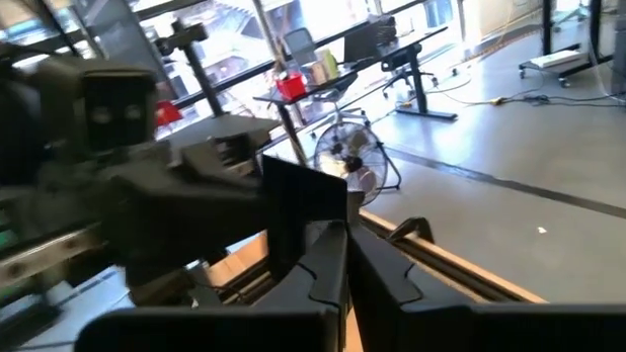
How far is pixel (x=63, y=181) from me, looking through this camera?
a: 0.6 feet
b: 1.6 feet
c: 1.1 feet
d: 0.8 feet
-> a: 0.6 feet
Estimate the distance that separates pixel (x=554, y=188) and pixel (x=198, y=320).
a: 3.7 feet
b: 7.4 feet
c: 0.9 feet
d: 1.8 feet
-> b: 7.4 feet
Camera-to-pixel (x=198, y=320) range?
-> 0.1 feet
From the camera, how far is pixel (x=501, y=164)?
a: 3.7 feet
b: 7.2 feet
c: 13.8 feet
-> b: 7.2 feet
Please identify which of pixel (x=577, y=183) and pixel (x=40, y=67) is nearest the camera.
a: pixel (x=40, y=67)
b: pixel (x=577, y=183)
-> a: pixel (x=40, y=67)
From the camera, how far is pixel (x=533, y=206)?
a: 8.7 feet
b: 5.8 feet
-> b: 5.8 feet
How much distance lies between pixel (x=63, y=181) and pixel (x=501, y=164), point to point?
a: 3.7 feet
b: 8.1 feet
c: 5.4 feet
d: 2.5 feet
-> b: 8.1 feet
